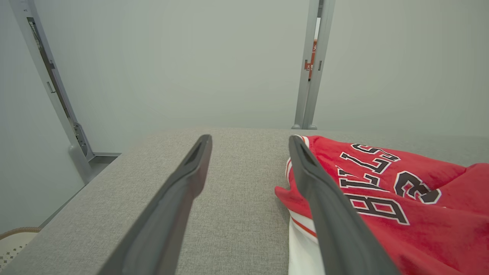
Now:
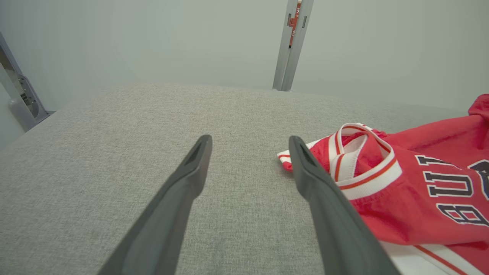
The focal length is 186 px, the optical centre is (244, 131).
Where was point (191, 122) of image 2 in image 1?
[232, 165]
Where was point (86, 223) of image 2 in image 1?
hidden
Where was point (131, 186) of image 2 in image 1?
[193, 223]
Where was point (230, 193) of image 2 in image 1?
[274, 229]
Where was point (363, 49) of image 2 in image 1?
[378, 85]
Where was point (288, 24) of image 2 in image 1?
[305, 68]
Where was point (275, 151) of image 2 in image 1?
hidden
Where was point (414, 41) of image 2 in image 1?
[428, 73]
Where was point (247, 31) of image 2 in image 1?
[268, 78]
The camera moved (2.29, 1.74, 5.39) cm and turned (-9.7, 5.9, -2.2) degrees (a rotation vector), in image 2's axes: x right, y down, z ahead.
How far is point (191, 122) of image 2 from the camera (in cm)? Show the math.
In image 1: (232, 165)
Lens distortion: small
Corrected for the turn = (232, 165) rotated by (9.7, -5.9, 2.2) degrees = (212, 132)
Disparity in x = 212 - 191 = 21 px
Pixels from centre = 212 - 244 = -32 px
Depth = (focal length × move right - pixels from centre × move ahead) / disparity = (186 × 2.29 - (-32) × 5.39) / 21 = (425.94 - (-172.48)) / 21 = 598.42 / 21 = 28.5 cm
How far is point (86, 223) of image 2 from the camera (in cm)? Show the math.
In image 1: hidden, so can't triangulate
Depth by eye ≈ 15.8 cm
